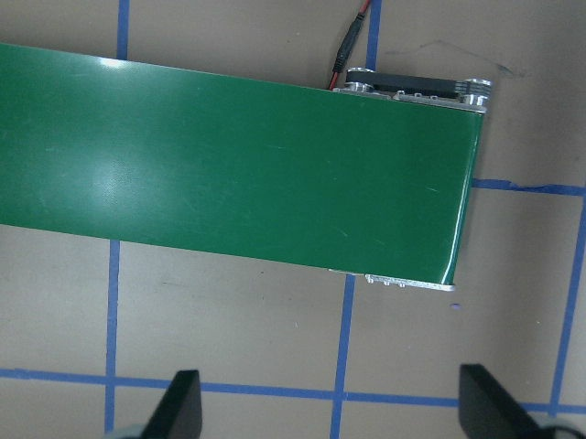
pixel (400, 145) z distance from camera: 14.2 inches
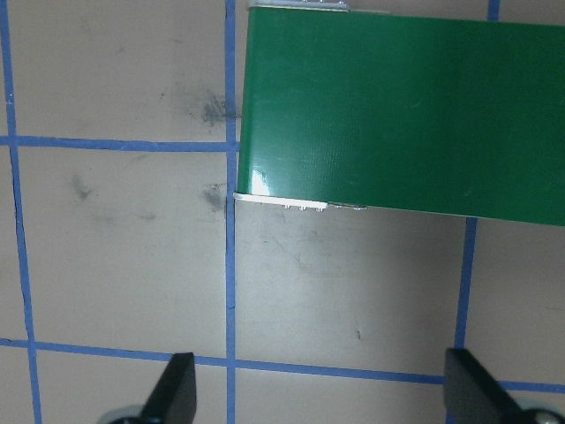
pixel (248, 92) z distance from camera: 13.3 inches
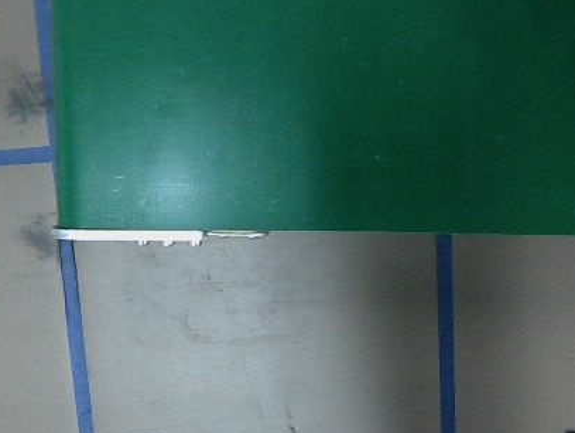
pixel (274, 413) z distance from camera: 17.2 inches
